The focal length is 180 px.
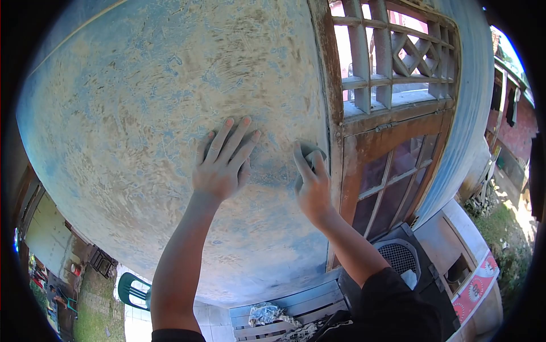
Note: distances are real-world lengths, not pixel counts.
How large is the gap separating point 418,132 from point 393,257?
24.63 inches

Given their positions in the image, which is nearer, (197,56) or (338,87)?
(197,56)

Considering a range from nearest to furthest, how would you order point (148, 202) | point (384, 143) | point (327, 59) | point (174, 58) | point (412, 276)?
point (174, 58) → point (327, 59) → point (148, 202) → point (384, 143) → point (412, 276)

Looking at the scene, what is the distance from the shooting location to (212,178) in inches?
11.78

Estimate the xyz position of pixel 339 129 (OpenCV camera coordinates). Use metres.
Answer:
(0.137, -0.101, 0.351)

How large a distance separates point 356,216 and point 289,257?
0.33m

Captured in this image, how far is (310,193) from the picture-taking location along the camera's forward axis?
320 millimetres

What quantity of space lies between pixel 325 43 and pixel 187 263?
0.45 m

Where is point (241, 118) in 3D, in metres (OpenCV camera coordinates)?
(-0.060, -0.098, 0.283)

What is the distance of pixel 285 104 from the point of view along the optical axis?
0.29 meters

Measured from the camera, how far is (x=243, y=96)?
261mm

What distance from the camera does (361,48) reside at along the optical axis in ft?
0.83

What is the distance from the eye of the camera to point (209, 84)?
23.2 cm

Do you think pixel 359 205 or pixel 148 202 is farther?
pixel 359 205

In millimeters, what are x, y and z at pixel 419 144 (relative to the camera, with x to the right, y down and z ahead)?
(604, -137, 546)

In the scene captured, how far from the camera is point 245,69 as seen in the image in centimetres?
23.3

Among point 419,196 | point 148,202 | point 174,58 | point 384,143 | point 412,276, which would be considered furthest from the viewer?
point 419,196

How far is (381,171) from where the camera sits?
1.647ft

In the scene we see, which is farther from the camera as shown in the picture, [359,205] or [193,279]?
[359,205]

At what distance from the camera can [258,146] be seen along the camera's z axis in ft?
1.08

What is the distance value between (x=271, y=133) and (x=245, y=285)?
0.87m

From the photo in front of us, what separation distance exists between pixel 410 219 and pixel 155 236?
4.371 ft

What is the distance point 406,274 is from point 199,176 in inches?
36.77
